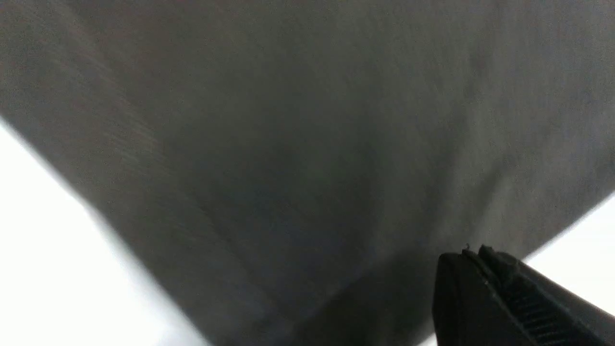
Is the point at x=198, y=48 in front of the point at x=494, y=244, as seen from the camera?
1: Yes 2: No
1: Yes
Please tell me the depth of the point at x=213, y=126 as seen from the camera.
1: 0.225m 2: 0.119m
2: 0.119m
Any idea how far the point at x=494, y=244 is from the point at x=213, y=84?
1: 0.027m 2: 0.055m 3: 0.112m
3: 0.112m
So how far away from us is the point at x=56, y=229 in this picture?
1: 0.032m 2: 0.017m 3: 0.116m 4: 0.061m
3: 0.116m
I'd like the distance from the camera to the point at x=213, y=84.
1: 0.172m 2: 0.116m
2: 0.116m
